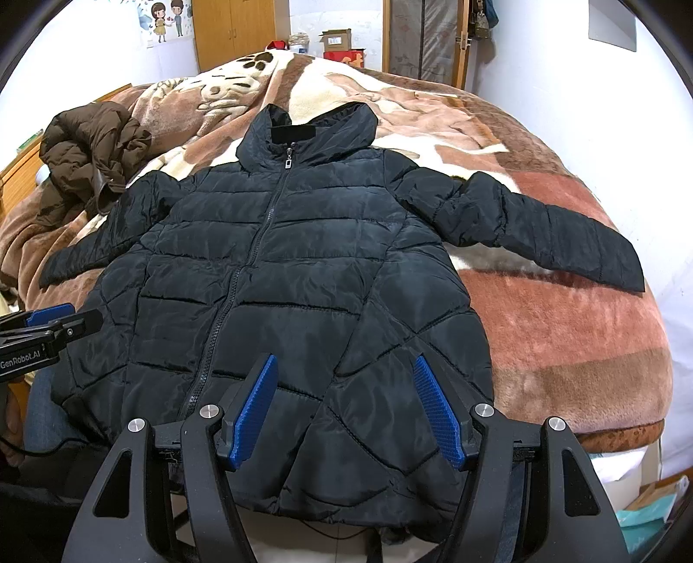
Q: Work out how far pixel (x=530, y=349) is from the camera's viewpoint. In cm, please. Leave out the unit.
A: 24
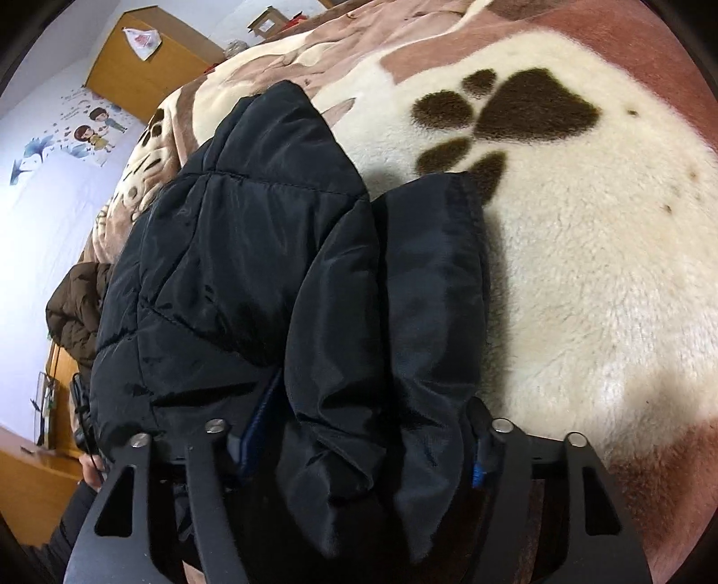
Q: Work out how far pixel (x=276, y=120) is from the camera's viewpoint. In cm, please. Leave out the unit.
A: 10
